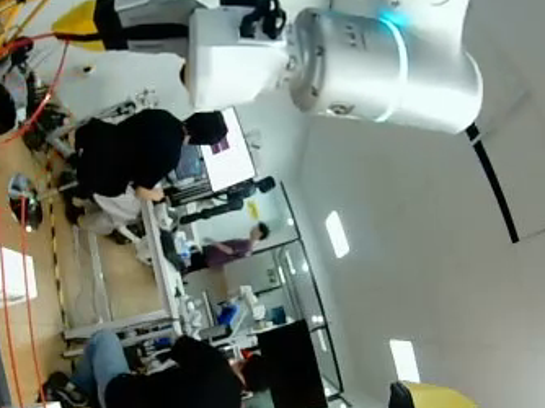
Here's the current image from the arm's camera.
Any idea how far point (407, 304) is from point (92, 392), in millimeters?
roughly 2892 mm

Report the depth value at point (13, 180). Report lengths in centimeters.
It's about 164.4 cm away.

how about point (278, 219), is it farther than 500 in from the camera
Nope.

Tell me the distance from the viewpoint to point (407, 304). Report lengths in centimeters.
Point (407, 304) sits about 316.7 cm away.

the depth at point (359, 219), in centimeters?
Approximately 396.3 cm.

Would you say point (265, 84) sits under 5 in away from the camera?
Nope.

